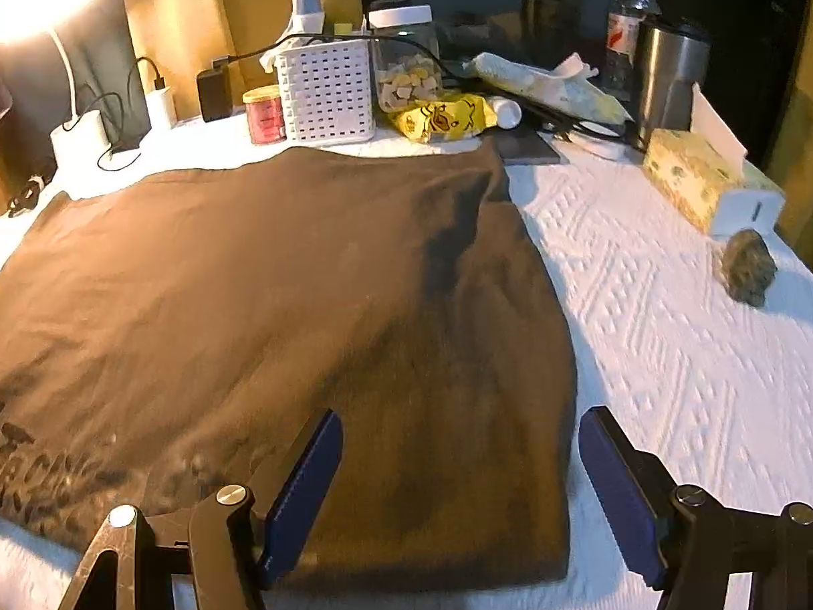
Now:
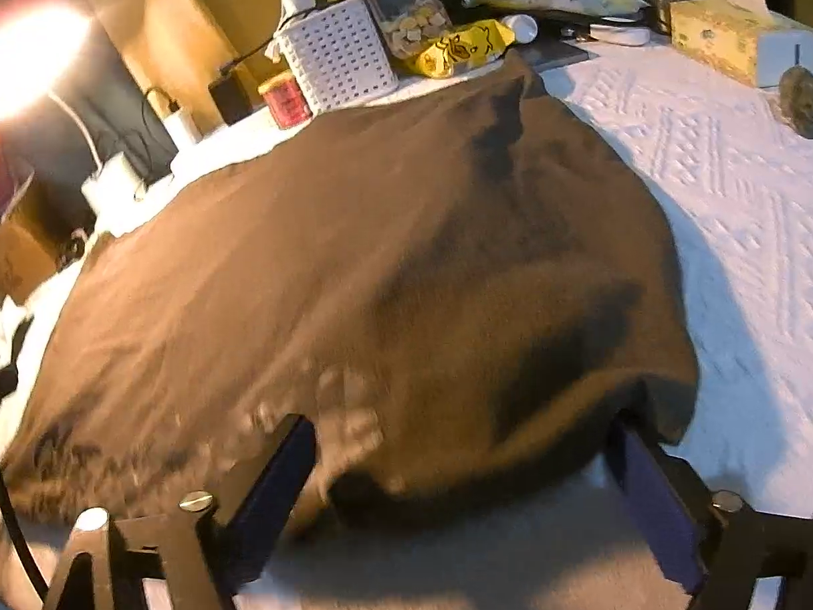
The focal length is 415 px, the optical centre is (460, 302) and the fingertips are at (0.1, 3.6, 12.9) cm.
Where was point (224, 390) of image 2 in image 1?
[161, 426]
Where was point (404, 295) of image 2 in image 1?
[336, 393]
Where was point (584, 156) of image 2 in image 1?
[524, 284]
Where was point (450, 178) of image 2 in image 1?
[398, 277]
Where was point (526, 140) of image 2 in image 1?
[476, 252]
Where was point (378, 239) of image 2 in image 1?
[324, 318]
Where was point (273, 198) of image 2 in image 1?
[233, 229]
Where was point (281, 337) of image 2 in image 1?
[222, 393]
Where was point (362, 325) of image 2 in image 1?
[296, 410]
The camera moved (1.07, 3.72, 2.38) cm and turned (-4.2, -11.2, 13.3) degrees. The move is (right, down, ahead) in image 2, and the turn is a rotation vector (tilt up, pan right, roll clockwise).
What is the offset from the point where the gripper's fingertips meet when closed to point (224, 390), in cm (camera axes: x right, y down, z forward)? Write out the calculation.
Same point in image 1: (161, 426)
Lens distortion: too large to triangulate
Depth: about 16.6 cm
Right of the camera: about -10.9 cm
Down from the camera: about 4.1 cm
From the fingertips = (right, down, depth) - fingertips = (-10.9, 4.1, 16.6) - (0.1, 3.6, 12.9) = (-11.0, 0.5, 3.7) cm
Is that point where the fingertips would close? no
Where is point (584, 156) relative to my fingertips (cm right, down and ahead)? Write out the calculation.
Same point in image 1: (524, 284)
Lens distortion: too large to triangulate
Depth: about 20.3 cm
Right of the camera: about 6.5 cm
Down from the camera: about -7.8 cm
From the fingertips = (right, down, depth) - fingertips = (6.5, -7.8, 20.3) - (0.1, 3.6, 12.9) = (6.4, -11.4, 7.4) cm
Is that point where the fingertips would close? no
